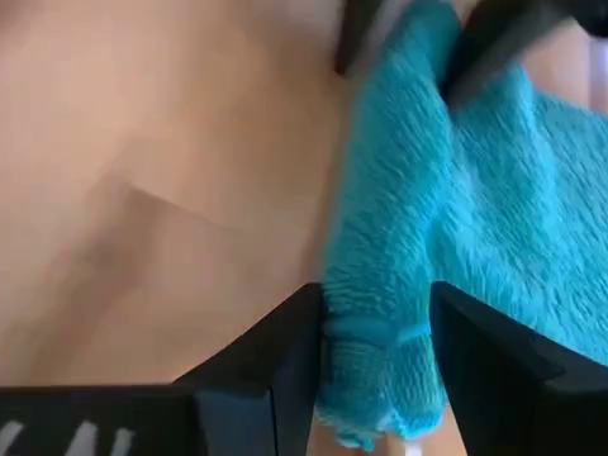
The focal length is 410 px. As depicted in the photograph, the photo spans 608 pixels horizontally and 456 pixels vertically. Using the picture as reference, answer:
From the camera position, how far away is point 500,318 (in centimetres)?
7.8

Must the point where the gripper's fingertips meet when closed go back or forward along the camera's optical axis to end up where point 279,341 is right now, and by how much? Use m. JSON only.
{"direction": "back", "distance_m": 0.036}

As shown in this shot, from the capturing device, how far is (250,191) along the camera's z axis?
0.13 m

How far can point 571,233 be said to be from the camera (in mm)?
160

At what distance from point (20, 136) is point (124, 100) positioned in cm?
2.9

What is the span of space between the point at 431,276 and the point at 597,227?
95mm

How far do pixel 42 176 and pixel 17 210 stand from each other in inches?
0.42

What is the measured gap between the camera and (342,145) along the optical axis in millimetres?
148

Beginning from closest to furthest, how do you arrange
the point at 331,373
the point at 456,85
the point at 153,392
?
1. the point at 153,392
2. the point at 331,373
3. the point at 456,85

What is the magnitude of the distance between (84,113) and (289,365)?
98mm

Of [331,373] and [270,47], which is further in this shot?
[270,47]

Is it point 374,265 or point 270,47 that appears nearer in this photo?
point 374,265

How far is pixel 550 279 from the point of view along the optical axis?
0.15m

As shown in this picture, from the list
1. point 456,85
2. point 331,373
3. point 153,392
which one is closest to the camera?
point 153,392

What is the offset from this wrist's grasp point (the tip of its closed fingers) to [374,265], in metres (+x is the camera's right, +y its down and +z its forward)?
(-0.001, -0.009, -0.001)

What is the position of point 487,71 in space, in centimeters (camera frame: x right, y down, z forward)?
(6.5, -5.5, 14.0)

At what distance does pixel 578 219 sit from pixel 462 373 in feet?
0.40

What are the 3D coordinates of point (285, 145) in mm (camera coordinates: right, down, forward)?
(-6, -28, 141)

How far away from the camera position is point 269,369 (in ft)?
0.21

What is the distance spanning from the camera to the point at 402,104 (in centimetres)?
13.1

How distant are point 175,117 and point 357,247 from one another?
7.0cm

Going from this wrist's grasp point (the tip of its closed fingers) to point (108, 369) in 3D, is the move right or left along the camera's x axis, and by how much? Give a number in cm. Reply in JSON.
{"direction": "left", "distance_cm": 6.7}

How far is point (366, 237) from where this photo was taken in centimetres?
11.1

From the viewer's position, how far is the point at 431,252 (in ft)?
0.43

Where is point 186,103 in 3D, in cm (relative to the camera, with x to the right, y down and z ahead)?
(-3.7, -4.0, 13.4)

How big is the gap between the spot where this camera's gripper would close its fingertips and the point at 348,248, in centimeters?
1.5

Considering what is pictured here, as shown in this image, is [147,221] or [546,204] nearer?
[147,221]
